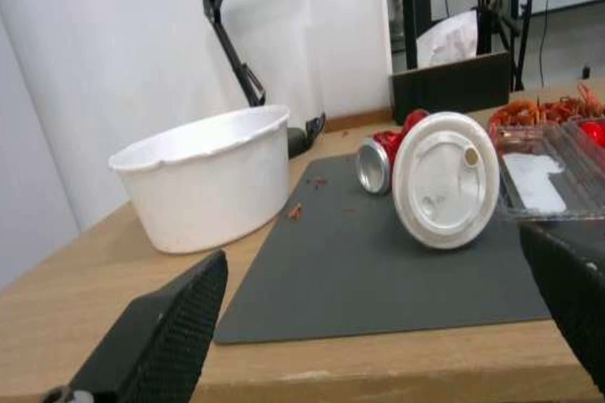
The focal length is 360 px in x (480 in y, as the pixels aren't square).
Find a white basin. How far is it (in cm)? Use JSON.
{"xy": [208, 176], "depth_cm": 38.1}
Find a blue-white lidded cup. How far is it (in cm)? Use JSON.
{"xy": [444, 179], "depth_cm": 30.0}
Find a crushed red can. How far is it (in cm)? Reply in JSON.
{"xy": [383, 160], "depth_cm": 42.5}
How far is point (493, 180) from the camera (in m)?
0.30
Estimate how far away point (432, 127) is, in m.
0.30
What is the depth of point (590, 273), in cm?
8.7
